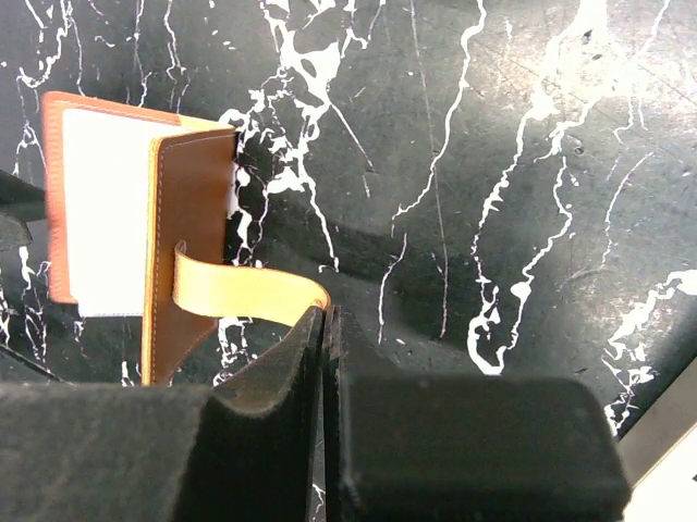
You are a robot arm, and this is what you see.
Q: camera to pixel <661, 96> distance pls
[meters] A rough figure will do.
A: Approx. 0.14 meters.
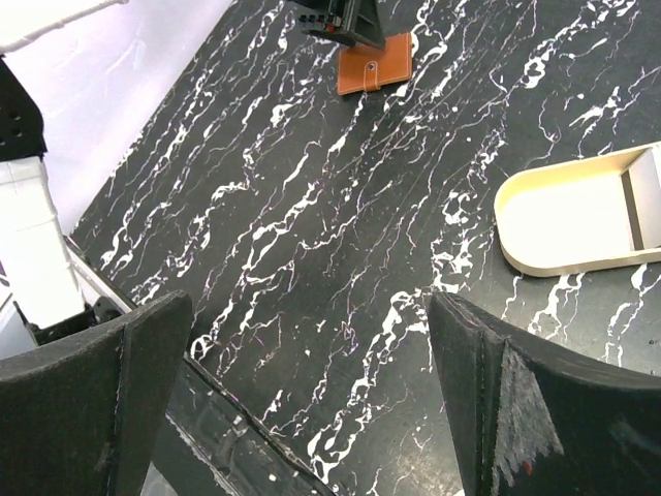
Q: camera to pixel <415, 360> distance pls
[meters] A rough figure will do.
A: Approx. 0.43 meters.
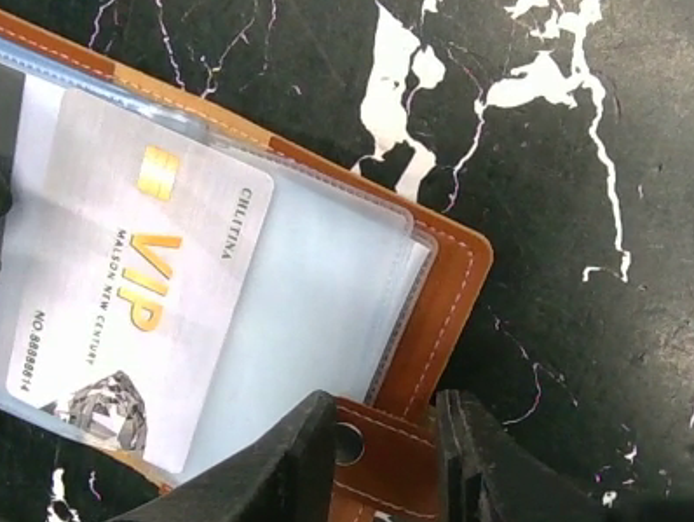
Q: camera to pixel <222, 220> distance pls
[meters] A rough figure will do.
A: Approx. 0.16 meters.
